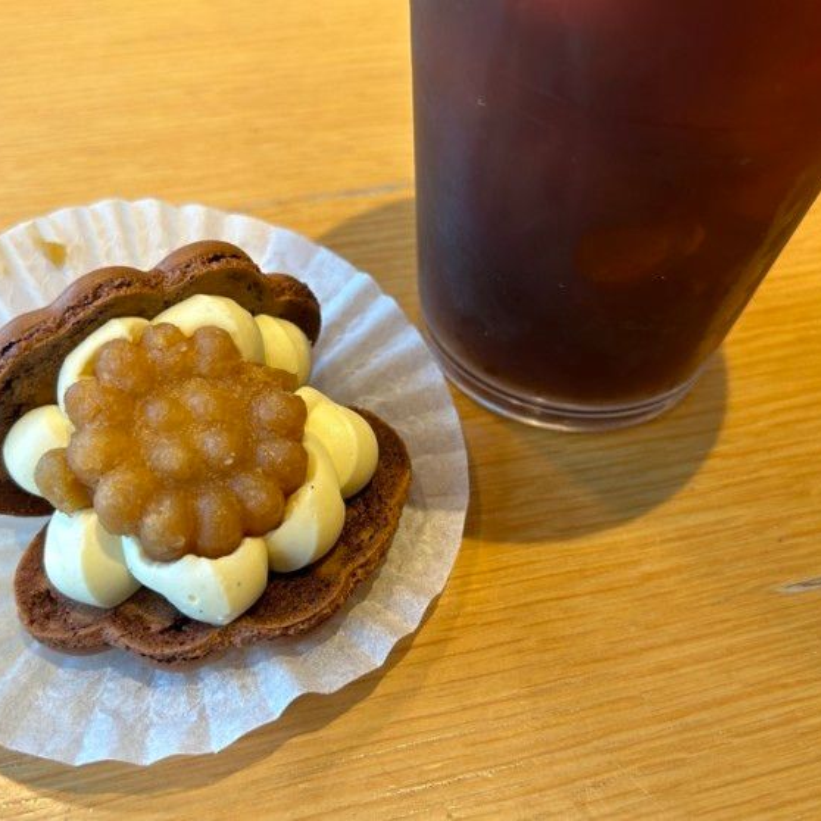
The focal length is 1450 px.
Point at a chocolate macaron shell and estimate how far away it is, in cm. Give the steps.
Pixel: (253, 624)
Endpoints: (41, 642), (395, 530)
Size in the image = sqrt((395 - 41)^2 + (642 - 530)^2) = 371 px
Actual size: about 6.9 cm
Depth = focal length * actual size / size in the image = 1450 * 6.9 / 371 = 27.0 cm
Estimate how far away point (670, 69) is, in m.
0.230
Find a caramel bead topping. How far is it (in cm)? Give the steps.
Pixel: (180, 443)
Endpoints: (44, 455), (300, 443)
Size in the image = sqrt((300 - 44)^2 + (455 - 443)^2) = 256 px
Actual size: about 4.6 cm
Depth = focal length * actual size / size in the image = 1450 * 4.6 / 256 = 26.1 cm
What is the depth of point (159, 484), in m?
0.258
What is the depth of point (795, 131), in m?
0.241
